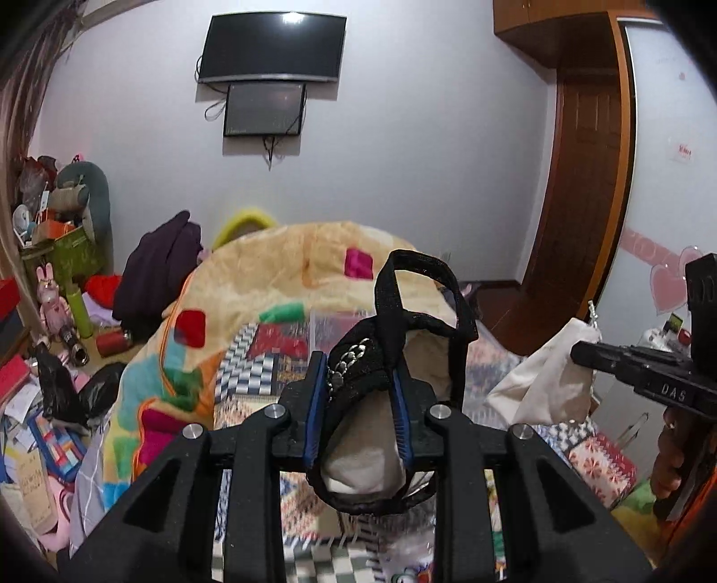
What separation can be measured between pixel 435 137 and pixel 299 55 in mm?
936

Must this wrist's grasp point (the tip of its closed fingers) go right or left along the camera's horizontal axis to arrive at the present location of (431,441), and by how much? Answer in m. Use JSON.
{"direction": "right", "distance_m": 0.020}

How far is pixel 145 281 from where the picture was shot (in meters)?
0.583

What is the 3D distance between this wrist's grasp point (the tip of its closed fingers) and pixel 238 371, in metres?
0.275

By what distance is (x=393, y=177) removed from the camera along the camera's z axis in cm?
152.5

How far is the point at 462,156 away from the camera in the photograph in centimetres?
156.7

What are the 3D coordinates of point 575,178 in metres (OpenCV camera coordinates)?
(1.638, -0.842, 1.473)

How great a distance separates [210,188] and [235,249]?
81.4cm

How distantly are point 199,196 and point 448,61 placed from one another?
1708mm

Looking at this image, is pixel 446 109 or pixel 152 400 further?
pixel 446 109

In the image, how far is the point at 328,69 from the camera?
1069mm

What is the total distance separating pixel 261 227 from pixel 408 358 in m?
1.465

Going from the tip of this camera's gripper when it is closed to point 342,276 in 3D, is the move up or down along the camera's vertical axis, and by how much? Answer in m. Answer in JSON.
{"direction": "up", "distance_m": 0.070}

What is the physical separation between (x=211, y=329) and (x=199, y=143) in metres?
1.155

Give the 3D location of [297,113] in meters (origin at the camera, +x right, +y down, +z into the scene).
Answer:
(-0.306, -0.878, 1.149)

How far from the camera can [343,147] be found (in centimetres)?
136.6

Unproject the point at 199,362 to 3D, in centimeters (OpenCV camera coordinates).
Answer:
(-32.9, 14.9, 48.6)

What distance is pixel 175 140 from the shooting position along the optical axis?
1.065 metres

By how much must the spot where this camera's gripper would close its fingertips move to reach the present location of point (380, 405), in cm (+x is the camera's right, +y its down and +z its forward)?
(0.8, 0.9, -3.4)

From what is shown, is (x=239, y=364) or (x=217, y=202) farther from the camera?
(x=217, y=202)

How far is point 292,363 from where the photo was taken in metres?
0.379

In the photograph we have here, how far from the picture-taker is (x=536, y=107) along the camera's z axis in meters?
1.499

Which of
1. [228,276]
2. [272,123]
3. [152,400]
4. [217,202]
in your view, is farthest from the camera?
[217,202]

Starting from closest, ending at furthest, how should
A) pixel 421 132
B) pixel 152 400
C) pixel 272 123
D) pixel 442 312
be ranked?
1. pixel 152 400
2. pixel 442 312
3. pixel 272 123
4. pixel 421 132

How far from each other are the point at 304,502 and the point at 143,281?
0.699m

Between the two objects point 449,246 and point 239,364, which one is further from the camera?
point 449,246

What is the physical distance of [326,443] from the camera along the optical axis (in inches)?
3.44
